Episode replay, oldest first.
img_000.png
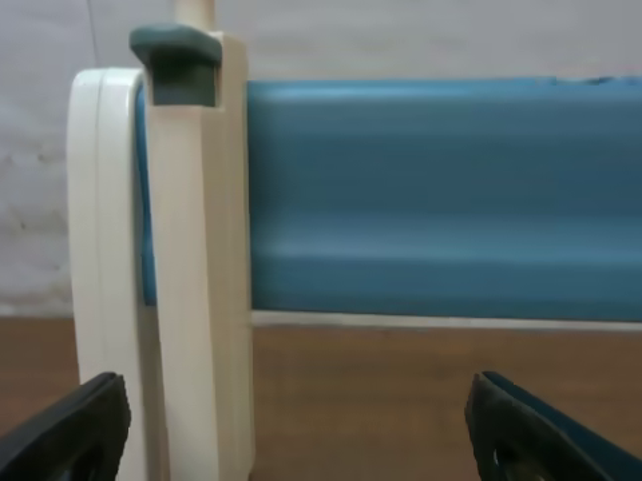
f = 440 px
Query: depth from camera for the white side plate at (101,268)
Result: Approximately 14cm.
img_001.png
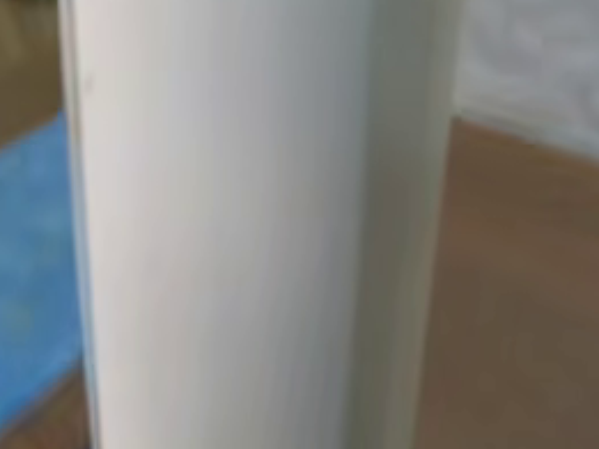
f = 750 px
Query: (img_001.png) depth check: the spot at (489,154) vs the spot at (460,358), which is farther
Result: That would be the spot at (489,154).
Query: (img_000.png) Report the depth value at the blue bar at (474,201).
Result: The camera is 13cm from the blue bar at (474,201).
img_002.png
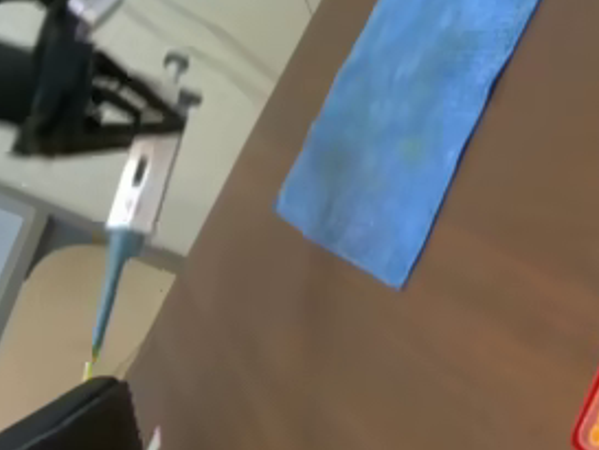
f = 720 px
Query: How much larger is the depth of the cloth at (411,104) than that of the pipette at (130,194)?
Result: About 9cm further away.
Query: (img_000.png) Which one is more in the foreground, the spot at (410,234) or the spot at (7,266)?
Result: Looks like the spot at (410,234).
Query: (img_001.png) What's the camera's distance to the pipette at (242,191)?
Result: The pipette at (242,191) sits about 5cm away.
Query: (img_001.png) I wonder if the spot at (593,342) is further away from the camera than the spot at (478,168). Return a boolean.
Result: False
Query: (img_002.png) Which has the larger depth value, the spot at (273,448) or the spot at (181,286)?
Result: The spot at (181,286), it's more distant.
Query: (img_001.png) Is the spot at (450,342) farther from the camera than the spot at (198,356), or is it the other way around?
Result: The spot at (450,342) is deeper.
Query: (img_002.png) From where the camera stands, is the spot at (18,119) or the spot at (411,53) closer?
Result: The spot at (18,119) is closer to the camera.
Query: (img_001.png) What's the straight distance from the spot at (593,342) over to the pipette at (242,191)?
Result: About 42cm apart.
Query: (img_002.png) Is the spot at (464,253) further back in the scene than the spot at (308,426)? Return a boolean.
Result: False
